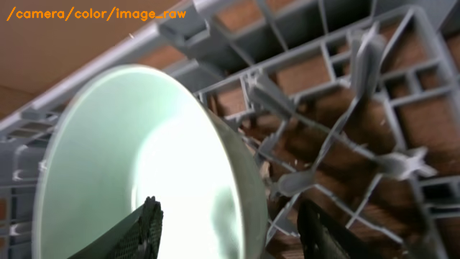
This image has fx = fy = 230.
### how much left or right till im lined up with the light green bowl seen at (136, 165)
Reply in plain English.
Centering the tool tip on the light green bowl seen at (136, 165) calls for a sideways translation of 6.0 centimetres left.

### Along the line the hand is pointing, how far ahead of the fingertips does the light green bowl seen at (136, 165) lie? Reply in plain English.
Measured along the approach axis, the fingertips are short of the light green bowl seen at (136, 165) by 5.4 centimetres.

